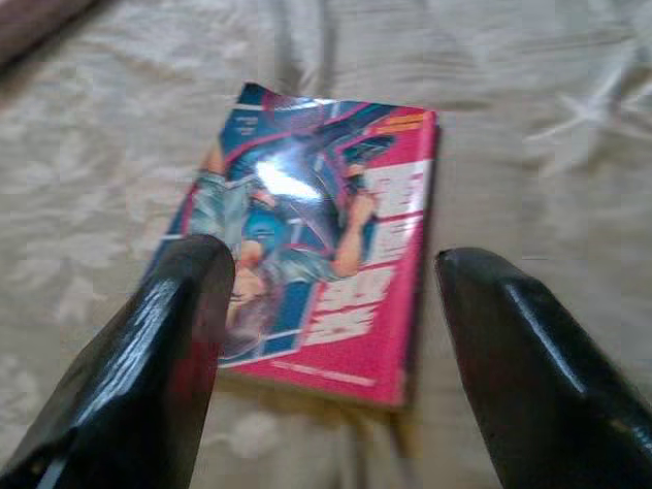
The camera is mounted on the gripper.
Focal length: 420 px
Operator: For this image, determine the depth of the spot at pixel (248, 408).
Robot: 0.189 meters
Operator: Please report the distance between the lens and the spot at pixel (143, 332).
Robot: 0.062 meters
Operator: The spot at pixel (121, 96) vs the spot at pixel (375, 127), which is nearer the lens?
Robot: The spot at pixel (375, 127)
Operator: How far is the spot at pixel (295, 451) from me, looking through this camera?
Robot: 0.177 meters
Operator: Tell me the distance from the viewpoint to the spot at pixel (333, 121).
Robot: 0.285 meters
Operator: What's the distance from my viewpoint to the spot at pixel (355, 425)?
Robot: 0.180 meters
